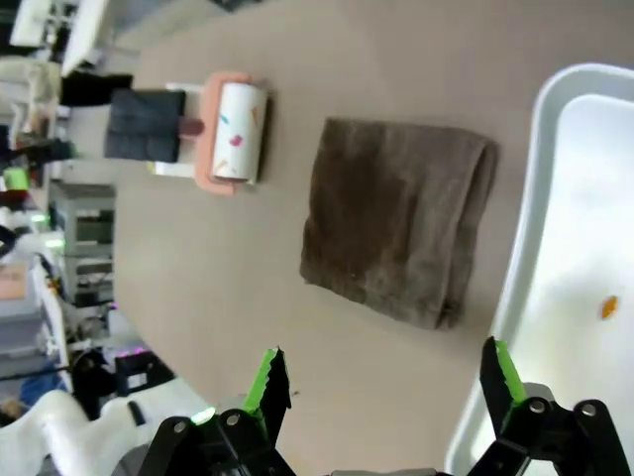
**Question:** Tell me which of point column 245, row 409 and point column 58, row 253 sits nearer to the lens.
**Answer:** That's point column 245, row 409.

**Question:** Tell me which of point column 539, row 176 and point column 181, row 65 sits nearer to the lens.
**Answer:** That's point column 539, row 176.

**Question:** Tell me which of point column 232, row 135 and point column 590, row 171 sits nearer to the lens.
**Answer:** That's point column 590, row 171.

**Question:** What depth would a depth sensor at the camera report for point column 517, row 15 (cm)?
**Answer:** The camera is 21.0 cm from point column 517, row 15.

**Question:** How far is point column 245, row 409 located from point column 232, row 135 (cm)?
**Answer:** They're about 30.8 cm apart.

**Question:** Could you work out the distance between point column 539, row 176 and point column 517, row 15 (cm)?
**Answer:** Best guess: 13.8 cm.

